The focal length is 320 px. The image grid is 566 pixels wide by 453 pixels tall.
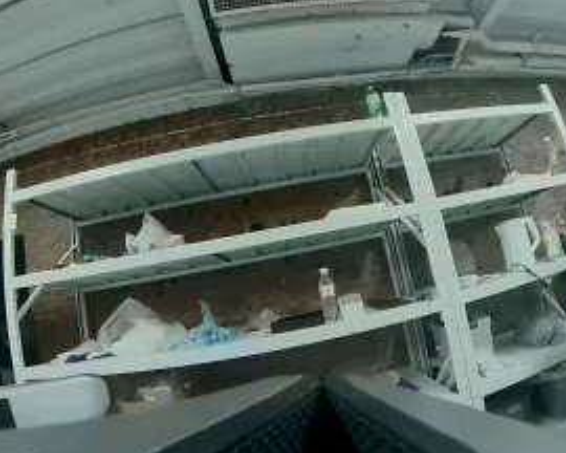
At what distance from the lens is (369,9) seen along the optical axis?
1.487 metres

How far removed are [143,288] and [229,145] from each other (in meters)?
1.081

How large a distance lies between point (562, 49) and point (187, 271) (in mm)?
2984

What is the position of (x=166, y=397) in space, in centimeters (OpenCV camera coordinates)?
(-46.8, 66.8, 114.2)

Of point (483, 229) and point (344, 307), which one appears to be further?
point (483, 229)

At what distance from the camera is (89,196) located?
5.107 ft

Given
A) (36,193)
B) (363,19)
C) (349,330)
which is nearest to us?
(349,330)

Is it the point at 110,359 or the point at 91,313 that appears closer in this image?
the point at 110,359

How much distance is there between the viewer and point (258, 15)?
1.477m

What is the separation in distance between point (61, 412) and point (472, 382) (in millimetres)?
1377

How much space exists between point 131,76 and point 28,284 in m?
1.533

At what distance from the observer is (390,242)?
1.740 meters

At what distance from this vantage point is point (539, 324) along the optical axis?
3.902 feet

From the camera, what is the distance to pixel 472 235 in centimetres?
179.0

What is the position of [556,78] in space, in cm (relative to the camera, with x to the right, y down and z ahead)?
(232.0, -128.8, 197.6)

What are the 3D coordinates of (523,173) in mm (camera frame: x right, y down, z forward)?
(1676, -378, 1833)

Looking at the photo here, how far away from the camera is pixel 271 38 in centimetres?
157.3

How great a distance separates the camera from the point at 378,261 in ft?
5.899

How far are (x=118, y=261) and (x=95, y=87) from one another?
1.572 m

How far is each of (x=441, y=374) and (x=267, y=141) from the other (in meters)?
1.293

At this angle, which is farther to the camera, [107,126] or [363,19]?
[107,126]

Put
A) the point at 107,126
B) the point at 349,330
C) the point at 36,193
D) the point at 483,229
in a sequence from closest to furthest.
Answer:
the point at 349,330 < the point at 36,193 < the point at 483,229 < the point at 107,126

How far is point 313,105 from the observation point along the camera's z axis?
2.023m
